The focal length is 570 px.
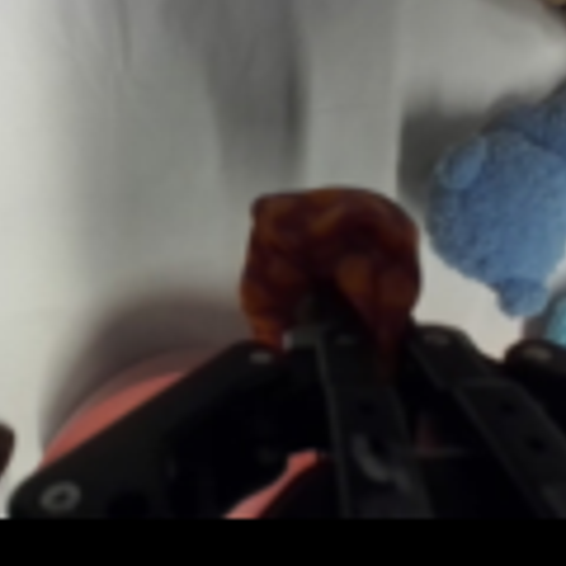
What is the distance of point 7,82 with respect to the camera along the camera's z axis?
25.7cm

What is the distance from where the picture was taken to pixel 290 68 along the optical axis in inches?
10.85

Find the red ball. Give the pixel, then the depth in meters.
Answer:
(332, 257), 0.142 meters

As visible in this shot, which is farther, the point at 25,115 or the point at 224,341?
the point at 224,341

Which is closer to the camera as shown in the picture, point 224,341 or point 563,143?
point 563,143

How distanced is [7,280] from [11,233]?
2.6 centimetres

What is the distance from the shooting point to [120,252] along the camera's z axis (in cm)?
29.6

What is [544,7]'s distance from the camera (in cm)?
28.5

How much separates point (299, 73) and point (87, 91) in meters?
0.104

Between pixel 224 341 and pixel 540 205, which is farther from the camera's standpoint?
pixel 224 341

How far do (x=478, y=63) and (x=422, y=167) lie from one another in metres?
0.060

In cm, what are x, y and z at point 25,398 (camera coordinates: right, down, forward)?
(-14.2, 6.4, 31.8)

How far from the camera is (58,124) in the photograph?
0.878 feet

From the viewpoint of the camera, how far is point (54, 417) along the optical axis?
1.065 feet

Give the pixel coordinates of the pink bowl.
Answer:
(106,407)

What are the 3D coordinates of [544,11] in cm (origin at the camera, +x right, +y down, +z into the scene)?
(13.4, -14.0, 28.6)

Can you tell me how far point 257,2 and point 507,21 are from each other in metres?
0.129

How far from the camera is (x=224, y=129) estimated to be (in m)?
0.281

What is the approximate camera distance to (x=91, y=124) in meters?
0.270
